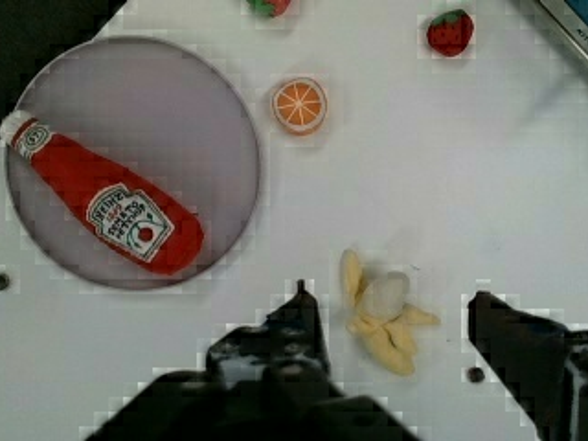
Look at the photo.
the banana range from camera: 567 millimeters
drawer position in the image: not visible
